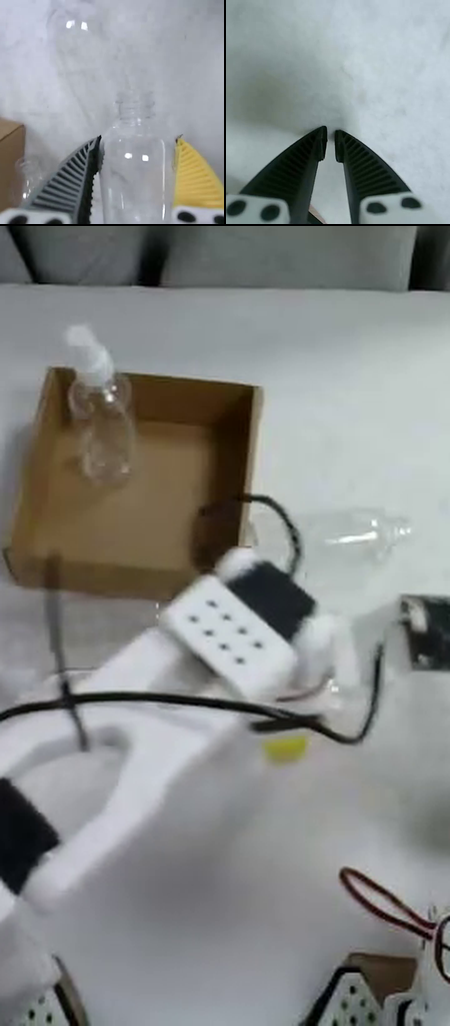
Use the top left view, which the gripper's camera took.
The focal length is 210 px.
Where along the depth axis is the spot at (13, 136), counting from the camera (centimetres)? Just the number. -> 18.3
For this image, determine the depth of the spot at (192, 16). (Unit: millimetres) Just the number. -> 144
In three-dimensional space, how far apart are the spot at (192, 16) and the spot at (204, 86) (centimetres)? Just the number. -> 5.1
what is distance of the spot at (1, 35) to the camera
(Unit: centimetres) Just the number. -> 17.7
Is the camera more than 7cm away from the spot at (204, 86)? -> Yes.
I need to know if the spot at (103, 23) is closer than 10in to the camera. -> Yes.
